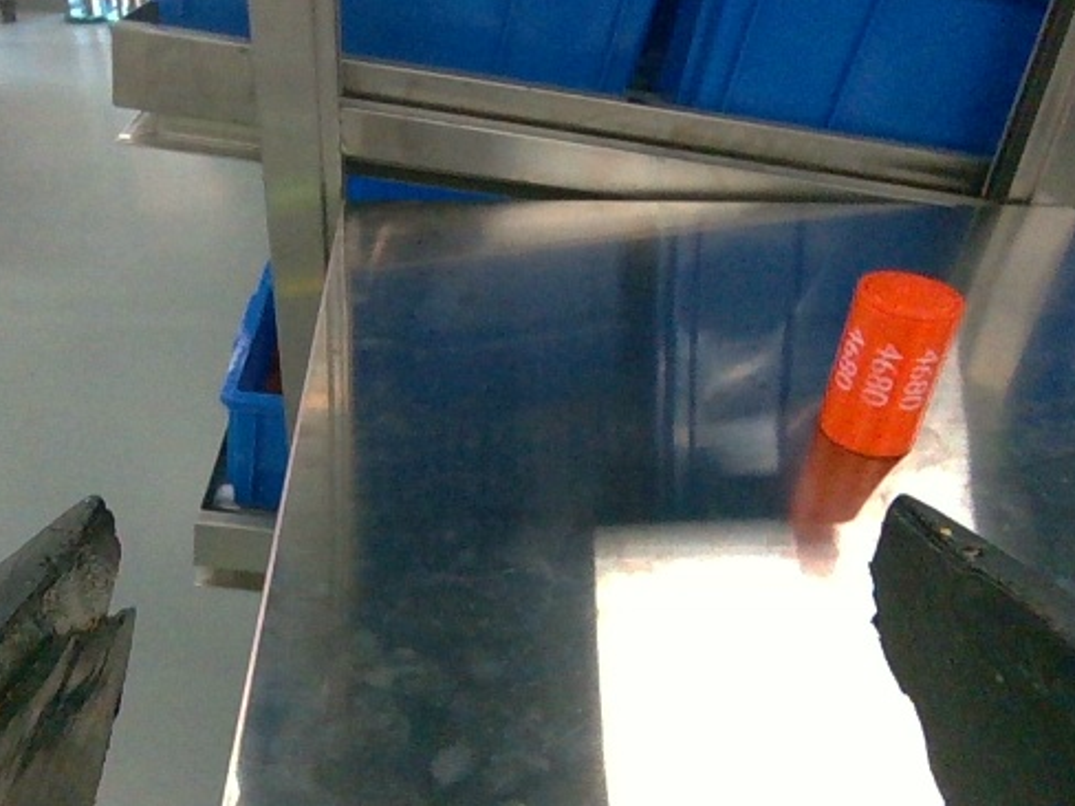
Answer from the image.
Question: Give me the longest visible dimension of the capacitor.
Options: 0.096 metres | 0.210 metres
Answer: 0.096 metres

